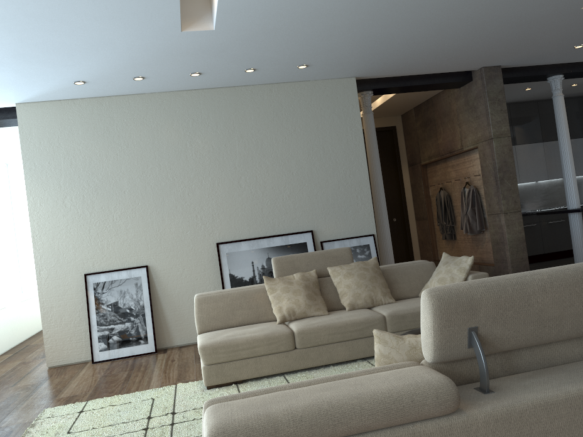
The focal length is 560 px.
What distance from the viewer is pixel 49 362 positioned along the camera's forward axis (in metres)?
6.28

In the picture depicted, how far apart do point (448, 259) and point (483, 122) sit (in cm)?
308

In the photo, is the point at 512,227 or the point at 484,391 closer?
the point at 484,391

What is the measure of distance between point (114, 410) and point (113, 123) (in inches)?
138

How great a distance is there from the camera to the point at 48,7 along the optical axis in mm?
3999

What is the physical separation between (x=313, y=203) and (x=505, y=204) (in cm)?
261

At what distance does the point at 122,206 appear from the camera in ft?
21.3

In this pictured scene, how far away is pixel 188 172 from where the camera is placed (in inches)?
261

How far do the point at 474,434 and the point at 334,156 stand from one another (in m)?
5.50

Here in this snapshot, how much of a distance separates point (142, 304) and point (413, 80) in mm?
4528

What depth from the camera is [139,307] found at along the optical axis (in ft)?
20.9

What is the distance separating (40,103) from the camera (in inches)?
250

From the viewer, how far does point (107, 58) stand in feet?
17.1

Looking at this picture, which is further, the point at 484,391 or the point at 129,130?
the point at 129,130

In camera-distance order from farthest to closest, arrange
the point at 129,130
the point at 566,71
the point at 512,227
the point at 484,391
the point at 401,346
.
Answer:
the point at 566,71, the point at 512,227, the point at 129,130, the point at 401,346, the point at 484,391

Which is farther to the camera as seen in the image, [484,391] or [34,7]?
[34,7]

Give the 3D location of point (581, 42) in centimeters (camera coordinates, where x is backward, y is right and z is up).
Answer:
(-676, 356, 216)

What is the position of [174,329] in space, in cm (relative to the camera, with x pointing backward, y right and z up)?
(-653, -136, -129)

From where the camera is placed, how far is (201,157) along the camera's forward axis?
6.66m

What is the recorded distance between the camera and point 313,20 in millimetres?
4907

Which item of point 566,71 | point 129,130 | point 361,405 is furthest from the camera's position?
point 566,71

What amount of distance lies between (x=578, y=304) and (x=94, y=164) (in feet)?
18.5

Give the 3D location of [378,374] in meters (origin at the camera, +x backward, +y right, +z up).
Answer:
(-1.80, 0.28, -0.50)
